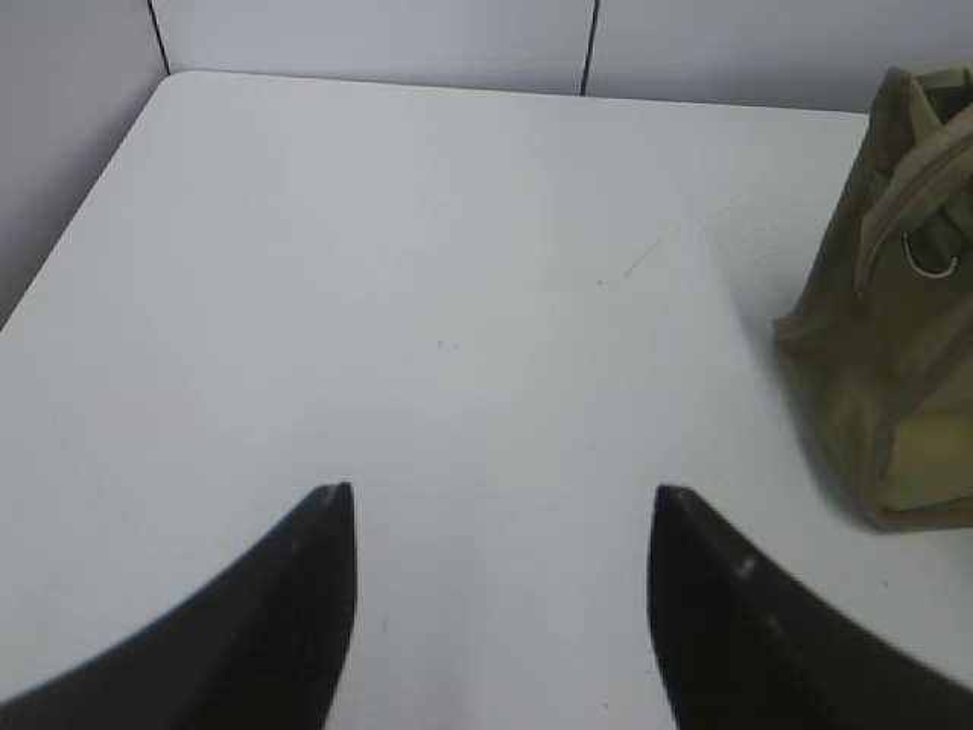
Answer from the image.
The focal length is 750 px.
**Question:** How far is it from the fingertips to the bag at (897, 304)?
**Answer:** 34.4 cm.

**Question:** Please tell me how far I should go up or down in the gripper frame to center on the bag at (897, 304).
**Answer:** Down 4.6 cm.

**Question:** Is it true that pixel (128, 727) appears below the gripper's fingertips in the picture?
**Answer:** Yes.

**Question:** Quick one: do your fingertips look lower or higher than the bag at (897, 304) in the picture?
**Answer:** Lower.

